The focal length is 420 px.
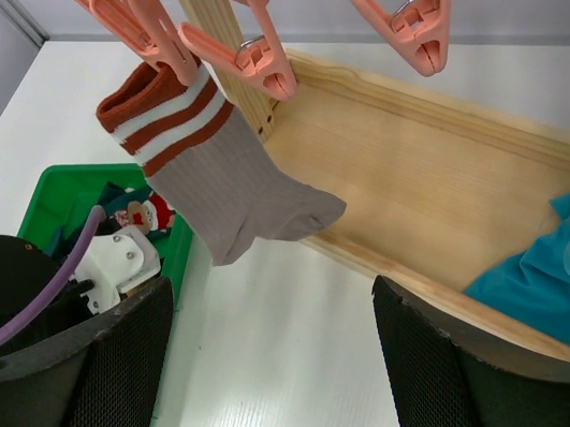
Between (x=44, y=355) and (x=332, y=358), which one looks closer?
(x=44, y=355)

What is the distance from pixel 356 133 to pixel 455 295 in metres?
0.26

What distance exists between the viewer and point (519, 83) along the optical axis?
0.56 m

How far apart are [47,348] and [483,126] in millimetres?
525

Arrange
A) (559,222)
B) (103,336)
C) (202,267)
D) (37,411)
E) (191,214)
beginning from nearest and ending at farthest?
(37,411) < (103,336) < (191,214) < (559,222) < (202,267)

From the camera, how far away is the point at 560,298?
0.42 m

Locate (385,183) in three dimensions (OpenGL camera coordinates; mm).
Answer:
(127, 37, -532)

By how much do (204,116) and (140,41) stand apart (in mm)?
51

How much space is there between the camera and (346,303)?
48.3 centimetres

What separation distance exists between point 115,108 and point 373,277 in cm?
35.7

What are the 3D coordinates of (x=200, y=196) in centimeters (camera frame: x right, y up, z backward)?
(-5.3, 1.0, -26.0)

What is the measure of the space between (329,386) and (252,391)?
8.6 cm

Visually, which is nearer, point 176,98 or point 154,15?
point 154,15

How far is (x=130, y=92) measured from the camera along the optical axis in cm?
20.8

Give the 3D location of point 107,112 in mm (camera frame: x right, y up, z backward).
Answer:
(-87, 50, -204)

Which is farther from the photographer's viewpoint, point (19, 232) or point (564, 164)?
point (19, 232)

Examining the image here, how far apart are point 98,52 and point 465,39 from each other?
2.112 ft

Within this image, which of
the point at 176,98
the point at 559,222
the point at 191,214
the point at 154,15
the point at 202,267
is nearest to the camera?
the point at 154,15

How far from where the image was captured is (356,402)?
43.4 centimetres

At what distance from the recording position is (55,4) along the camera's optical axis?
2.606 ft

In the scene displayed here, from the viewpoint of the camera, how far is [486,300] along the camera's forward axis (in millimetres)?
434

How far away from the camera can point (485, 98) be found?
22.14 inches

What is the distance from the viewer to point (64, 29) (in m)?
0.85
